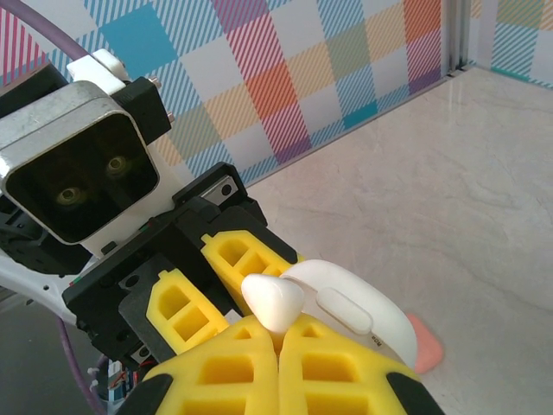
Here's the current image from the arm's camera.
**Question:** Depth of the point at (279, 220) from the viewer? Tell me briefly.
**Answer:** 57.8 centimeters or so.

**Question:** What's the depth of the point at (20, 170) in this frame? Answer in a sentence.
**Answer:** I'd say 9.0 centimeters.

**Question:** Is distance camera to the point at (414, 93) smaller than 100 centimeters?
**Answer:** yes

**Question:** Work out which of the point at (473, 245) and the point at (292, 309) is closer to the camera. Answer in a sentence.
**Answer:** That would be the point at (292, 309).

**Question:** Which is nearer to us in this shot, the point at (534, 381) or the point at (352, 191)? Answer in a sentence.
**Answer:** The point at (534, 381) is in front.

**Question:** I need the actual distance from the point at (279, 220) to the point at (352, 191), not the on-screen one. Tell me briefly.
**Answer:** Roughly 13.1 centimeters.

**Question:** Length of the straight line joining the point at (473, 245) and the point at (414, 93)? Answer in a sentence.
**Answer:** My estimate is 42.7 centimeters.

